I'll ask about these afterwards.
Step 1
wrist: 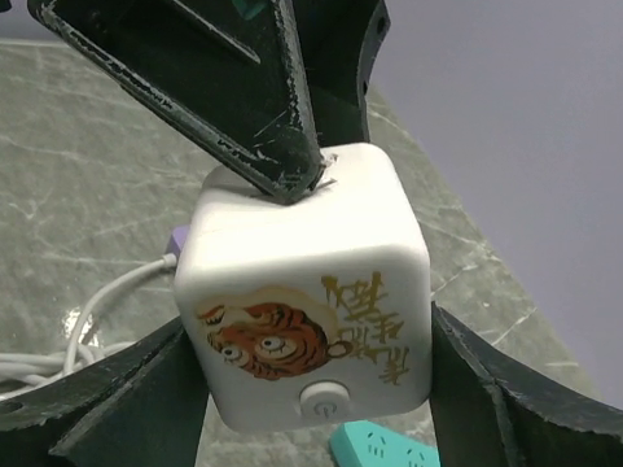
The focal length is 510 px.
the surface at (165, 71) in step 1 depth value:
0.136 m
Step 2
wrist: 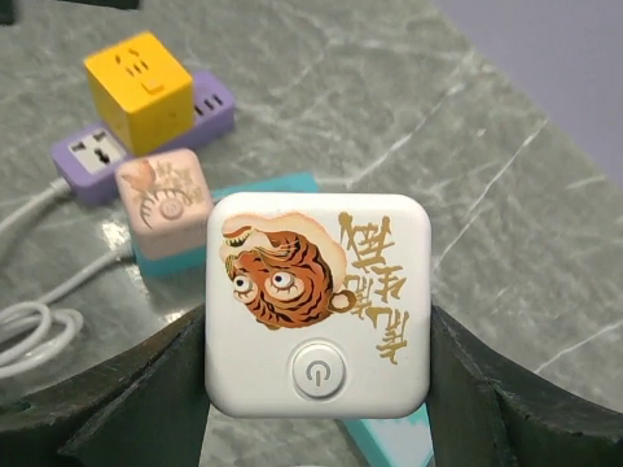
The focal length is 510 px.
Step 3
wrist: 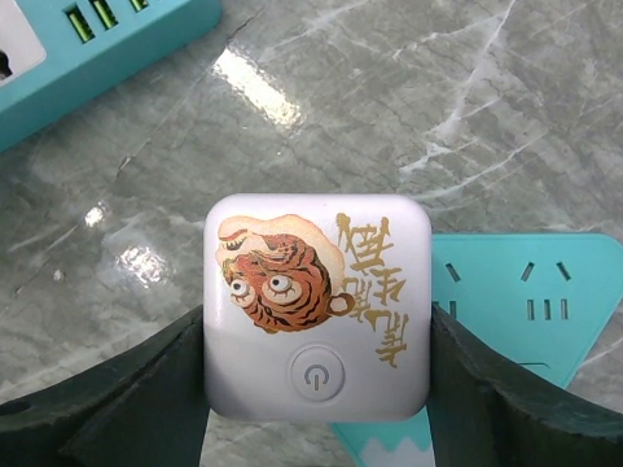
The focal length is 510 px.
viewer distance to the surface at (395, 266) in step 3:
0.122 m
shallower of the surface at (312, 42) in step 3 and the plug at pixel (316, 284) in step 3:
the plug at pixel (316, 284) in step 3
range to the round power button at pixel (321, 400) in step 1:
0.121 m
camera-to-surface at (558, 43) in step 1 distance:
0.648 m
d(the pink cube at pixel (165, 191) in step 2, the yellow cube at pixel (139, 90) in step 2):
0.090 m
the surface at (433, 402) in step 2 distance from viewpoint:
0.126 m
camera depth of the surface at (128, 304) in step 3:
0.221 m
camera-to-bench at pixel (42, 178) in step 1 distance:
0.527 m
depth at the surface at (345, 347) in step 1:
0.116 m
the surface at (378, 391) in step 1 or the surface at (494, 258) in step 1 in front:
the surface at (378, 391) in step 1
